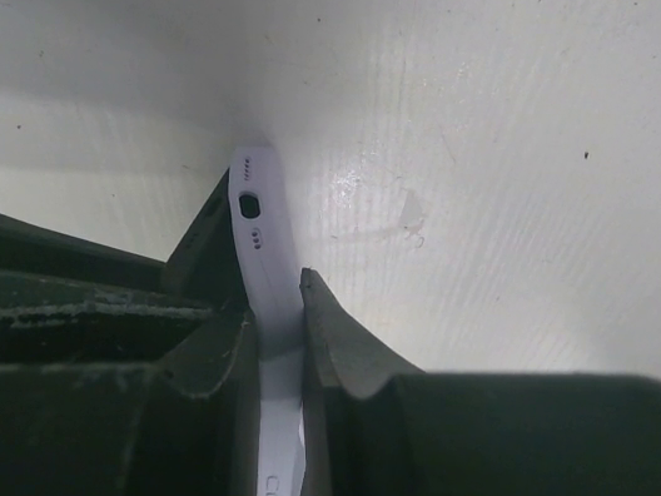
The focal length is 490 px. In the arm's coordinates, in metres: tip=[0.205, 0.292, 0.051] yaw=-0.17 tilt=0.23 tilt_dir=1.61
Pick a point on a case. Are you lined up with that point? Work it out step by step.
Case: at (261, 226)
Going straight down, the gripper lands at: (282, 278)
Error right in the image ≈ -0.004 m
Error up in the image ≈ 0.031 m
Image right, in the arm's axes = (cos(yaw), sin(yaw)) = (cos(-0.17), sin(-0.17)) = (0.986, -0.169)
Image up, in the arm's axes = (-sin(yaw), cos(yaw)) = (0.169, 0.986)
Move = error right * image right + error up * image up = -0.004 * (0.986, -0.169) + 0.031 * (0.169, 0.986) = (0.001, 0.031) m
Target = tip + move = (0.205, 0.292) + (0.001, 0.031) = (0.206, 0.323) m
Distance to move = sqrt(0.001^2 + 0.031^2) = 0.031 m
Lined up (within 0.02 m)? 0.031 >= 0.02, so no
